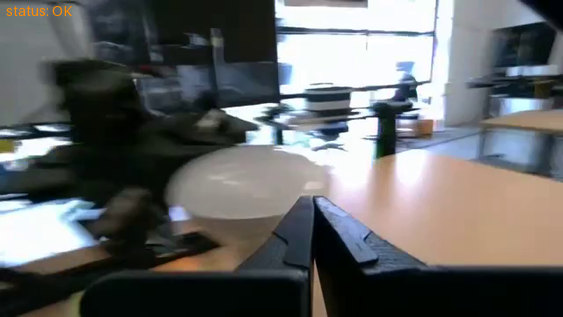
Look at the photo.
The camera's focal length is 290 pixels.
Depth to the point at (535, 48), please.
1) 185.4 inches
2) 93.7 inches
2
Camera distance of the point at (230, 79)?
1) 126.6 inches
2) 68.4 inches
1
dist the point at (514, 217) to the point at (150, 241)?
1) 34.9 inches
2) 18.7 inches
1
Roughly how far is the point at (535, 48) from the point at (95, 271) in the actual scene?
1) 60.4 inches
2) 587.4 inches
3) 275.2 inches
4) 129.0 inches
4
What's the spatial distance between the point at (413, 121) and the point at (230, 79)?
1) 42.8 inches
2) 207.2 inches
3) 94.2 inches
3
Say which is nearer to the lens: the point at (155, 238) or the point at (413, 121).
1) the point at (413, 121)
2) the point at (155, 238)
2
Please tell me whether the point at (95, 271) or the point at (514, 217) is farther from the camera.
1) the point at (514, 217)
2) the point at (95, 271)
1
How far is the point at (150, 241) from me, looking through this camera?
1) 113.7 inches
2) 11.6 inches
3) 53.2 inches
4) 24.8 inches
4
